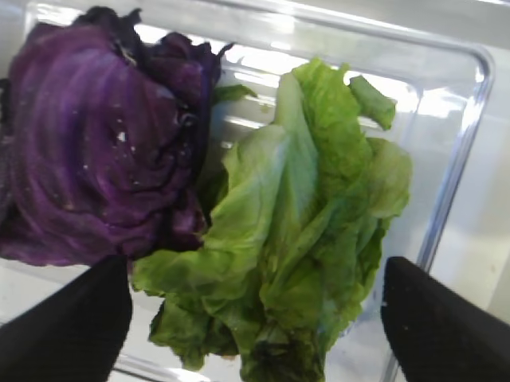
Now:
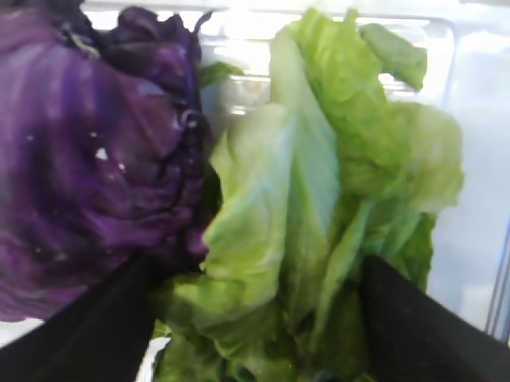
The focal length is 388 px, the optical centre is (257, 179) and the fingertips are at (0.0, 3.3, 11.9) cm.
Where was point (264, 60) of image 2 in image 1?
[274, 89]
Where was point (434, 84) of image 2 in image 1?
[399, 128]
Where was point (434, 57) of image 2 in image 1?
[403, 106]
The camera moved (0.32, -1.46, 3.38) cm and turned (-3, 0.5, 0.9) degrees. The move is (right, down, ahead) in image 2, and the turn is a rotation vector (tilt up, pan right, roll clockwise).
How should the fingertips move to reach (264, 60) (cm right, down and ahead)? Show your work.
In image 1: (274, 89)
Lens distortion: small
With the camera's turn undone = (274, 89) rotated by (3, -0.5, -0.9) degrees = (269, 67)
Parallax in y = 67 - 60 = 7 px, too small to triangulate
Estimated depth ≈ 12.9 cm
Right of the camera = (x - centre x) * depth / focal length = (264 - 257) * 12.9 / 388 = 0.2 cm
Down from the camera = (y - centre y) * depth / focal length = (60 - 179) * 12.9 / 388 = -4.0 cm
Offset = (right, down, depth) - fingertips = (0.2, -4.0, 12.9) - (0.0, 3.3, 11.9) = (0.2, -7.3, 1.0) cm
Would the fingertips close on that exact spot? no
